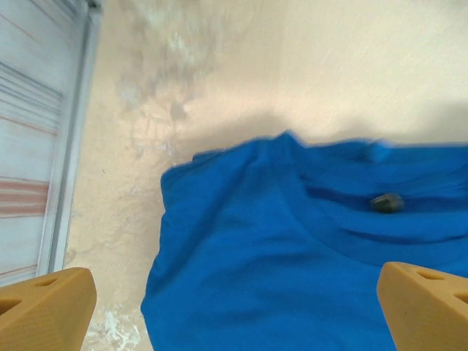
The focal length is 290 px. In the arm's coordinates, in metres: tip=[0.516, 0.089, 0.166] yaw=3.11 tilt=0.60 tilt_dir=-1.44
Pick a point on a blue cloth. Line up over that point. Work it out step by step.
Blue cloth: at (276, 245)
Going straight down, the gripper lands at: (249, 245)
Gap right in the picture ≈ 0.018 m
Gap up in the picture ≈ 0.001 m
Picture right, in the arm's axes = (cos(yaw), sin(yaw)) = (cos(3.11), sin(3.11)) = (-1.000, 0.032)
Picture up, in the arm's axes = (-sin(yaw), cos(yaw)) = (-0.032, -1.000)
Move = gap right × picture right + gap up × picture up = 0.018 × (-1.000, 0.032) + 0.001 × (-0.032, -1.000) = (-0.018, 0.000) m
Goal = tip + move = (0.516, 0.089) + (-0.018, 0.000) = (0.498, 0.089) m
Distance to move = √((-0.018)² + 0.000²) = 0.018 m
Lined up to begin with (within 0.02 m)? 0.018 < 0.02, so yes
